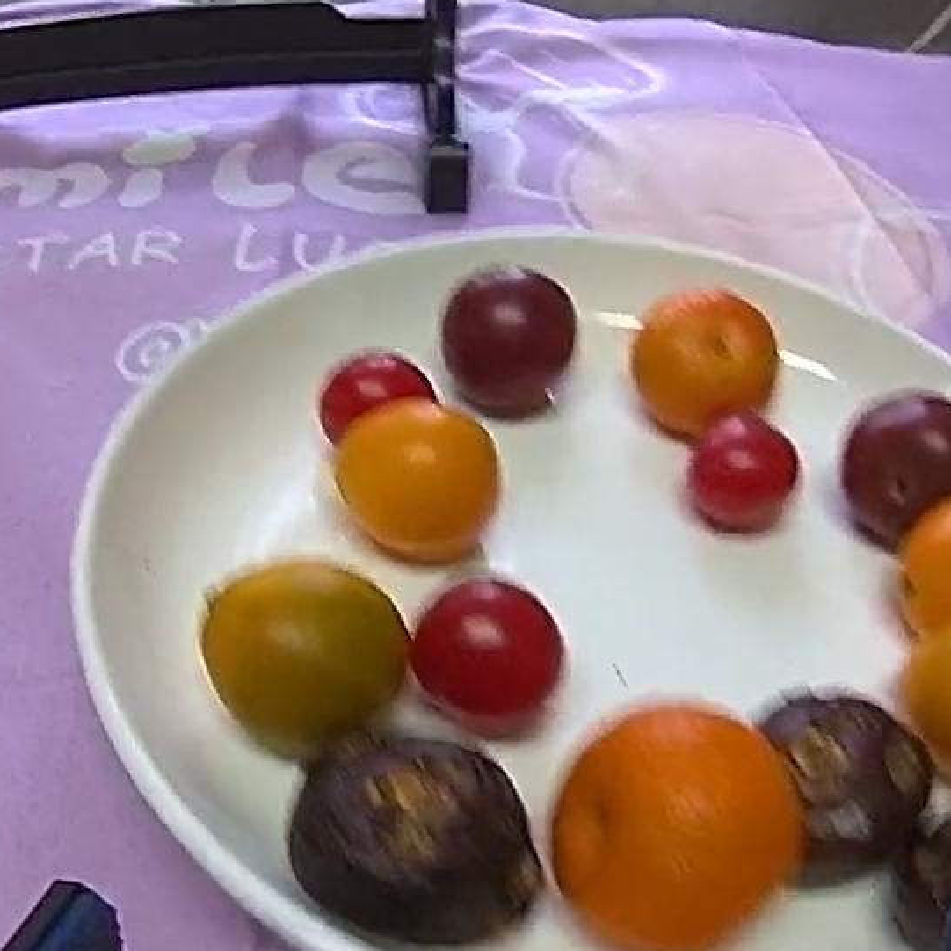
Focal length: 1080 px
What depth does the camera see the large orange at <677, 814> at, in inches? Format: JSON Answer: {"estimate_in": 6.8}
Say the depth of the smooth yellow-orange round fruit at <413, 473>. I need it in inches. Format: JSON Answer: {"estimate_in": 9.5}
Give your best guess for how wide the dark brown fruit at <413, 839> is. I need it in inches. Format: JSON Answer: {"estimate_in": 1.7}
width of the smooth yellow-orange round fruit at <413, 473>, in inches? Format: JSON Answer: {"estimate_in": 1.5}
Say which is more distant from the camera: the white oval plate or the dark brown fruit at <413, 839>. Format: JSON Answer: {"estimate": "white oval plate"}
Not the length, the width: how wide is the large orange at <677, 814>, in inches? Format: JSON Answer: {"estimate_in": 1.7}
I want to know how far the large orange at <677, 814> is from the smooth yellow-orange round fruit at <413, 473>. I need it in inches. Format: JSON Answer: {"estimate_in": 4.2}
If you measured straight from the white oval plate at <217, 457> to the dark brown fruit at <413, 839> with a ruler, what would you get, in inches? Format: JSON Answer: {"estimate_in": 5.1}
